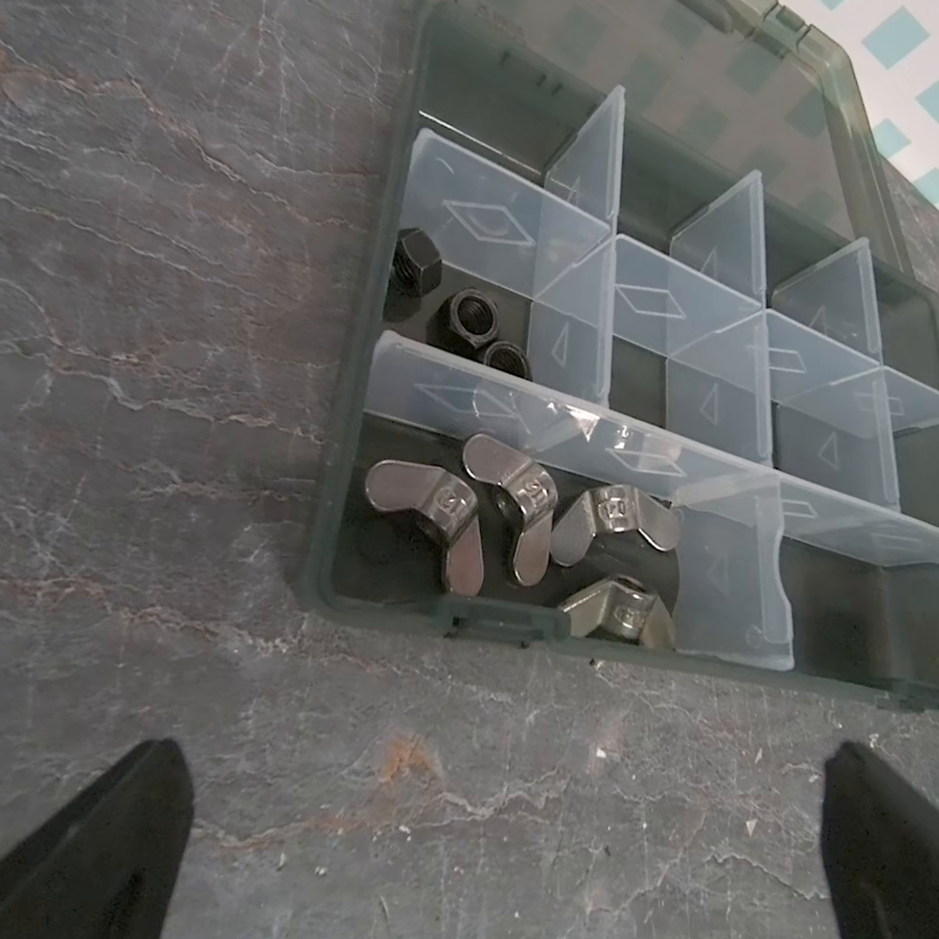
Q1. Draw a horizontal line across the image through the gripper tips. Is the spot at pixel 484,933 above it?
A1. No.

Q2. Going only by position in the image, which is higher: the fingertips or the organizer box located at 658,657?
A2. The organizer box located at 658,657.

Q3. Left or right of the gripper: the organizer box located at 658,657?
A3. Right.

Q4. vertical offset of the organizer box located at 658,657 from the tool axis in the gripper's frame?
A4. Down by 61 millimeters.

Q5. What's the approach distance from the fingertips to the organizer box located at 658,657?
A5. 81 millimeters.

